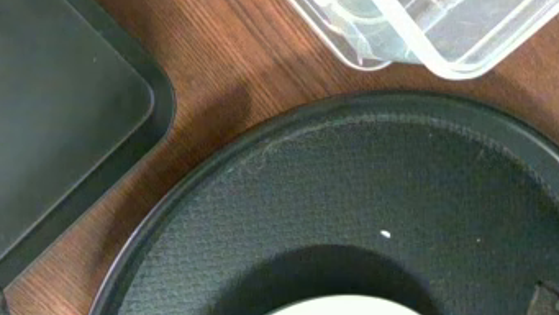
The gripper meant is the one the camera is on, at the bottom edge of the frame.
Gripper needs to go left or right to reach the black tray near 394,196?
right
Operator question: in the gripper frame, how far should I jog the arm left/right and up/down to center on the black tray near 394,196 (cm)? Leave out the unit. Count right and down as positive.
[7.4, 10.9]
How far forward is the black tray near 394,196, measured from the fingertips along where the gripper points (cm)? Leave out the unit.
20.1
